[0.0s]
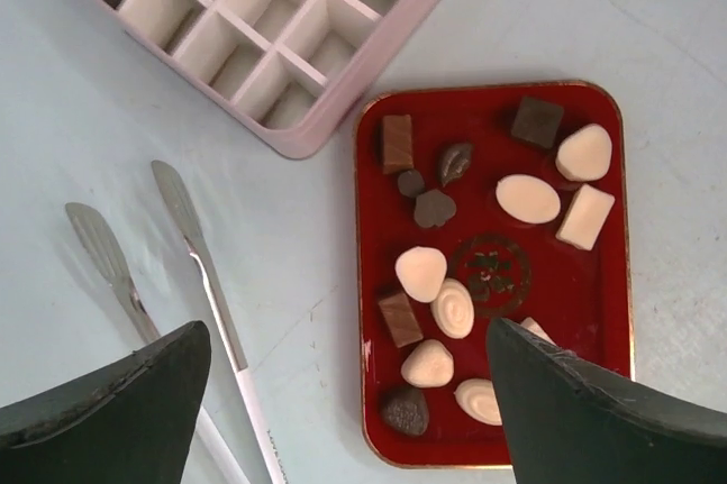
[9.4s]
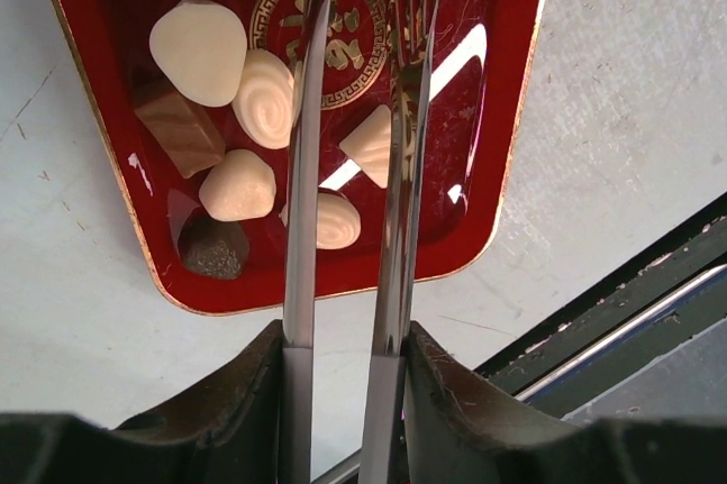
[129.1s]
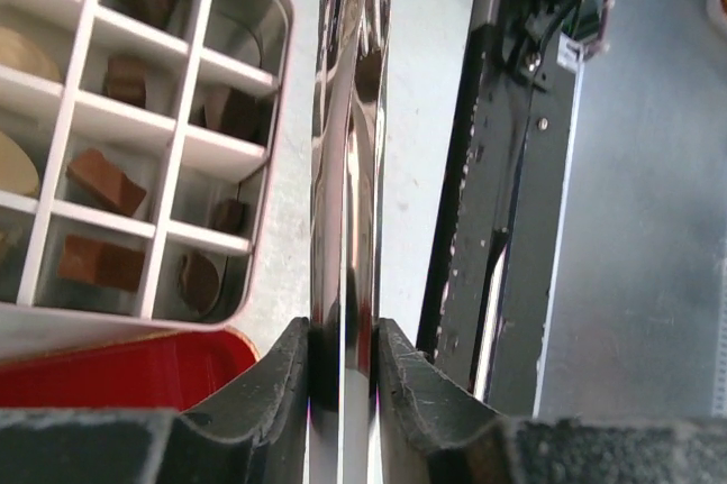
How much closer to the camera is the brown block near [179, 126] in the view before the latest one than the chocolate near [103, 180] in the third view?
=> 0.049 m
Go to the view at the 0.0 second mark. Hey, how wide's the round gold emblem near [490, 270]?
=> about 0.044 m
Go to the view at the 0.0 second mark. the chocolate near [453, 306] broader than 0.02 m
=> yes
